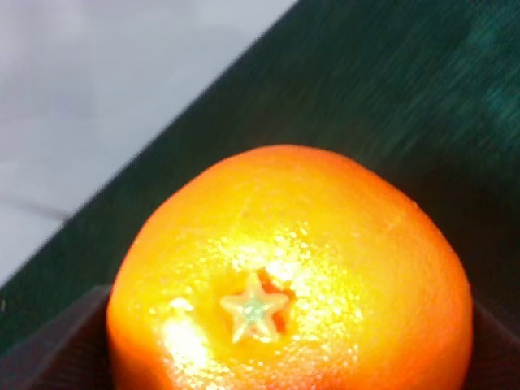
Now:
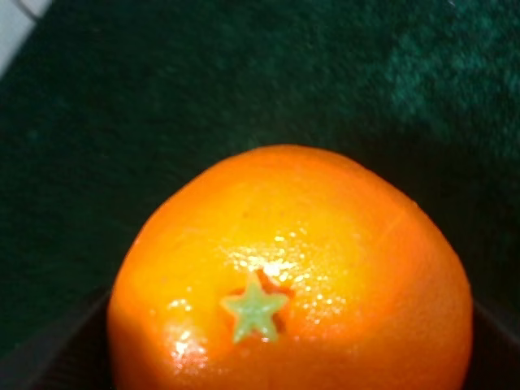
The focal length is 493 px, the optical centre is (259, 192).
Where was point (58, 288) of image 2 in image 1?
out of view
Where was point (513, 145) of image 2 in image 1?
out of view
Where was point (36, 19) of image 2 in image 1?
out of view
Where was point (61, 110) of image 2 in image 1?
out of view
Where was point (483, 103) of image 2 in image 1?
out of view
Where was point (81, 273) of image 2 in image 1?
out of view
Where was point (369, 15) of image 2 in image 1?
out of view
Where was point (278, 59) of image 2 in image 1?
out of view
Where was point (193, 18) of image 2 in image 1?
out of view
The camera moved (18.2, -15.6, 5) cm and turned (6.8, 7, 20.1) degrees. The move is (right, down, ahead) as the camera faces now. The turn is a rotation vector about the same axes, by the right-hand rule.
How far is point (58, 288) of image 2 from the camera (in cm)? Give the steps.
In image 1: out of view, so can't triangulate
Depth by eye ≈ 24.8 cm
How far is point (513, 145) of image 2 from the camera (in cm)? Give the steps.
In image 1: out of view, so can't triangulate
Depth by eye ≈ 23.0 cm
